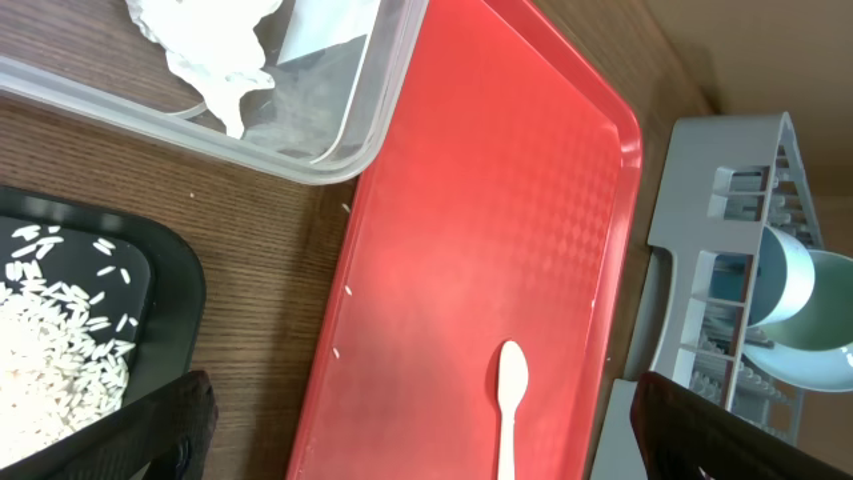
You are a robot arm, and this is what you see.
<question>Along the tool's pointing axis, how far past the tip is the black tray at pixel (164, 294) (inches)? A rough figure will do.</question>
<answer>3 in from the fingertips.</answer>
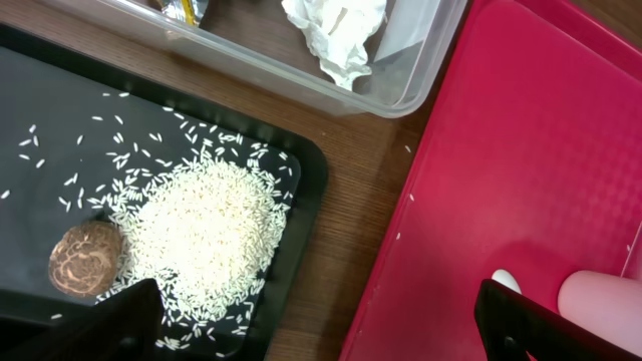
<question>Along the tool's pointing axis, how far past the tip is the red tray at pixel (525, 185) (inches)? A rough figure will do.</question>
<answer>8 in from the fingertips.</answer>
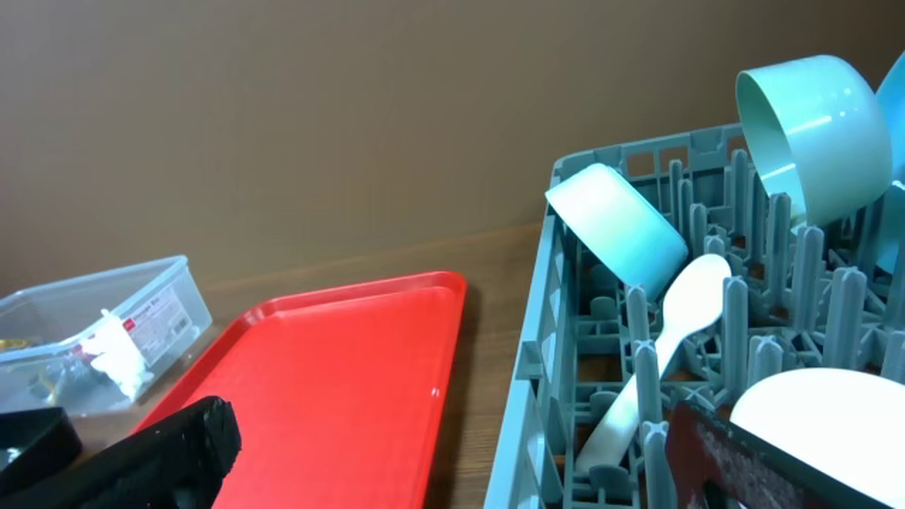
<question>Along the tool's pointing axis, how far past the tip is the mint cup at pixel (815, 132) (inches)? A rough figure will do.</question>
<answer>7 in from the fingertips.</answer>
